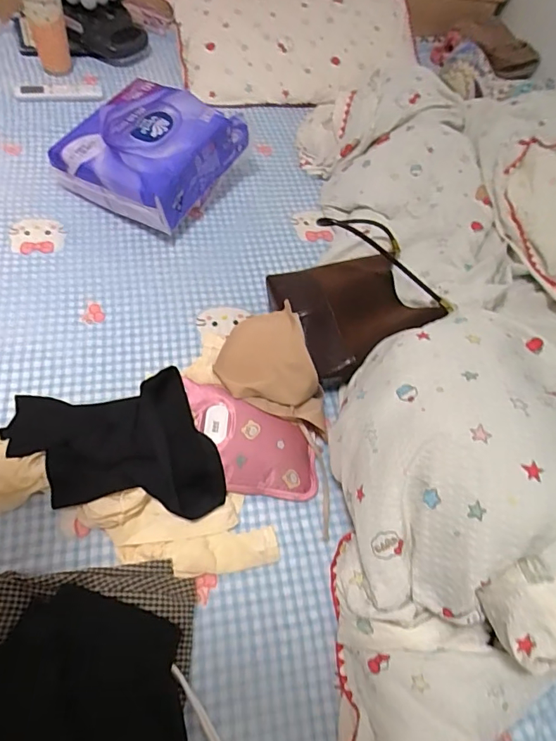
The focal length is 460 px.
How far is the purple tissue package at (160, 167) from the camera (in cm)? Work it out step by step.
Edges: (73, 128), (207, 197)
Actual size ~ 30.8 cm
Size in pixels = sqrt((207 - 73)**2 + (197 - 128)**2) = 151 px
Distance from the camera = focal length * actual size / size in pixels = 460 * 30.8 / 151 = 93.8 cm
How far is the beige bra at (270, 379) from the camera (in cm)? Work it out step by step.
Edges: (281, 309), (324, 439)
Actual size ~ 22.2 cm
Size in pixels = sqrt((324 - 281)**2 + (439 - 309)**2) = 137 px
Distance from the camera = focal length * actual size / size in pixels = 460 * 22.2 / 137 = 74.5 cm
